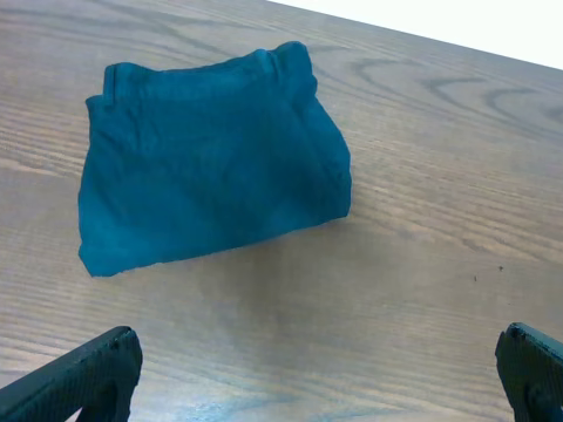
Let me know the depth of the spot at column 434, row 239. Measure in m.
Looking through the camera, the spot at column 434, row 239 is about 0.434 metres away.

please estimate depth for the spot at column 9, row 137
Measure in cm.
Along the camera's viewing axis, the spot at column 9, row 137 is 45.3 centimetres out.

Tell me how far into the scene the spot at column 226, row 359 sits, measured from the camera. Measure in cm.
Seen from the camera, the spot at column 226, row 359 lies at a depth of 36.7 centimetres.

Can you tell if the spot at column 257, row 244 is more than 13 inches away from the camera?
Yes

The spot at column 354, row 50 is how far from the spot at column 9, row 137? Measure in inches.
Measured point to point, the spot at column 9, row 137 and the spot at column 354, row 50 are 17.6 inches apart.

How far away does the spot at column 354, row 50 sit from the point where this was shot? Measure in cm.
Seen from the camera, the spot at column 354, row 50 lies at a depth of 55.3 centimetres.

